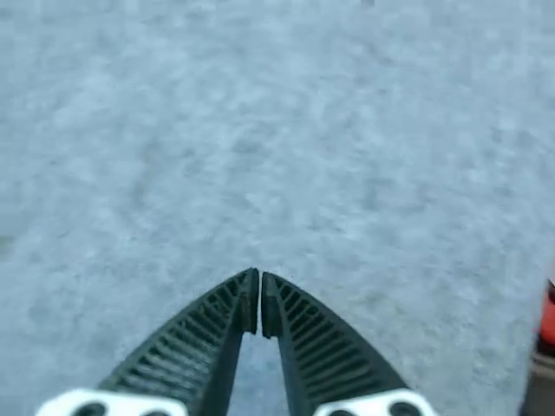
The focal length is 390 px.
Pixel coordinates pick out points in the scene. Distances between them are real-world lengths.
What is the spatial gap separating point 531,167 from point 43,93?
7.09 inches

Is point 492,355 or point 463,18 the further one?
point 463,18

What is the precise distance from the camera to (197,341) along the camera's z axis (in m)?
0.093

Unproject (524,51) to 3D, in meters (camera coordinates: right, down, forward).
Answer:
(0.091, -0.060, 0.150)

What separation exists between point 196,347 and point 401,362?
7.3 cm

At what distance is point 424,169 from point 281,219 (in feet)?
0.181

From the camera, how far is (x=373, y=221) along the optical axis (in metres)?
0.139

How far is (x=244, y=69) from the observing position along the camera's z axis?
0.148m

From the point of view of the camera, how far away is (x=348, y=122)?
145 mm

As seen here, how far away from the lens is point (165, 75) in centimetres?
14.7

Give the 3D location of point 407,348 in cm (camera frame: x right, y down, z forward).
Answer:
(4.0, 4.7, 13.1)

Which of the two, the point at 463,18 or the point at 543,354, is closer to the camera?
the point at 543,354

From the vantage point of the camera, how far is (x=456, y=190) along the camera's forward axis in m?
0.141

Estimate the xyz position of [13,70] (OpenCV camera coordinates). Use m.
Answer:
(-0.102, -0.051, 0.145)

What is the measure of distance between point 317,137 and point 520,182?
0.075 m

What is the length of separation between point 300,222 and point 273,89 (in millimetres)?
51

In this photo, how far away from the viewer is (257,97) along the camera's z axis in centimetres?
14.6

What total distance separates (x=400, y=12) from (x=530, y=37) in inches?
2.01

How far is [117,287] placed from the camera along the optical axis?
0.437 feet

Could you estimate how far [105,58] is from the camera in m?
0.147

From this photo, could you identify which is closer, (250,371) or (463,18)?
(250,371)
